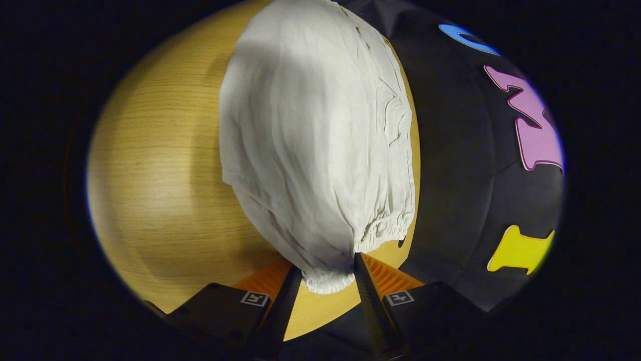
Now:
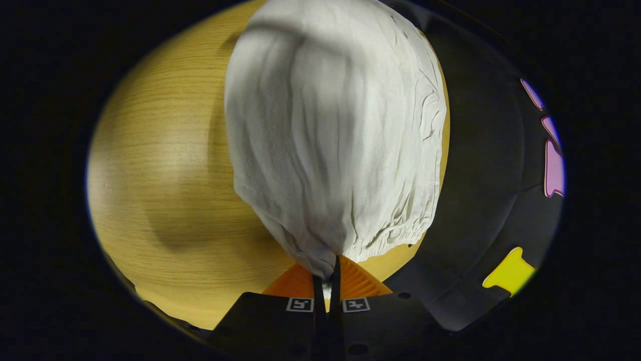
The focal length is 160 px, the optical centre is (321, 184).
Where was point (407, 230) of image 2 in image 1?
[392, 225]
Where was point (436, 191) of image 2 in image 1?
[413, 188]
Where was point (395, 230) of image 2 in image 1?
[381, 224]
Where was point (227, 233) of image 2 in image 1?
[221, 231]
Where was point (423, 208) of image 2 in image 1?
[403, 205]
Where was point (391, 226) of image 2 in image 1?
[377, 220]
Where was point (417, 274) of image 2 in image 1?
[414, 273]
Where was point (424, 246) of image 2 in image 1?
[414, 245]
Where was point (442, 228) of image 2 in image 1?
[428, 225]
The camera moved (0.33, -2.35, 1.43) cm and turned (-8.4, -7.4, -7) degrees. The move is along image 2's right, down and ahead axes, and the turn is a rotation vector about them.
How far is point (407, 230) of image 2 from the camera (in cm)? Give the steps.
In image 1: (392, 225)
Lens distortion: too large to triangulate
Estimated depth ≈ 22.4 cm
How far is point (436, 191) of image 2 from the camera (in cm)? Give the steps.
In image 1: (413, 188)
Lens distortion: too large to triangulate
Estimated depth ≈ 27.0 cm
